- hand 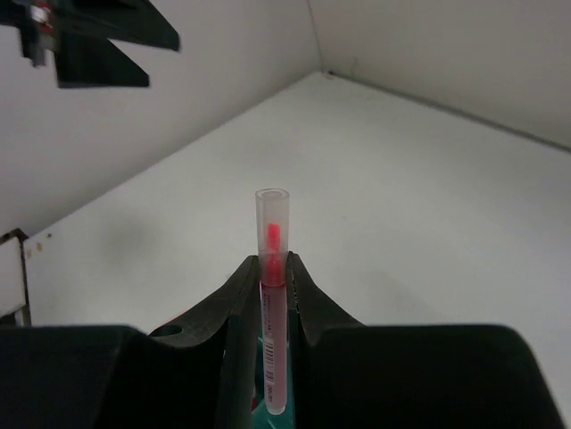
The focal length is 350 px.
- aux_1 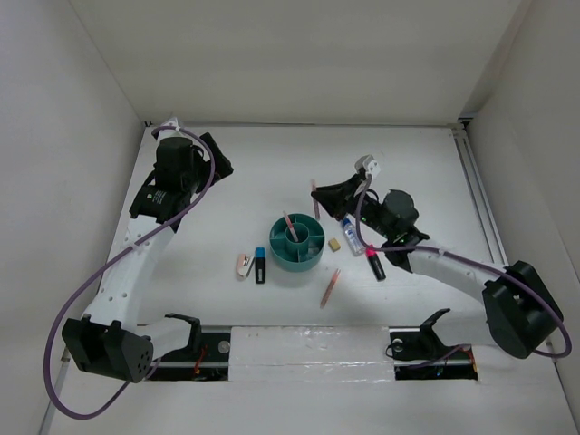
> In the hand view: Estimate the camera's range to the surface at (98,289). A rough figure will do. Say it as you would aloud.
Four hundred ninety-nine millimetres.
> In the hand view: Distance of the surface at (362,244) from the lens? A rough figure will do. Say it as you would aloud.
Four hundred forty millimetres.
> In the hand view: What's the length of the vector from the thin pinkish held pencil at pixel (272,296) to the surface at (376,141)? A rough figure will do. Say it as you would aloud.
Four hundred ninety-two millimetres.
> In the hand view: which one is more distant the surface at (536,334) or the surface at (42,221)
The surface at (42,221).
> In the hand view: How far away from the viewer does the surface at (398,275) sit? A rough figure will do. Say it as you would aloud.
Three hundred ninety-eight millimetres.
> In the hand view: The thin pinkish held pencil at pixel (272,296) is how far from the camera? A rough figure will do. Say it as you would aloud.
One hundred thirty-seven millimetres.
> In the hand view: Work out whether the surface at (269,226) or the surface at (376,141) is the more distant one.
The surface at (376,141).
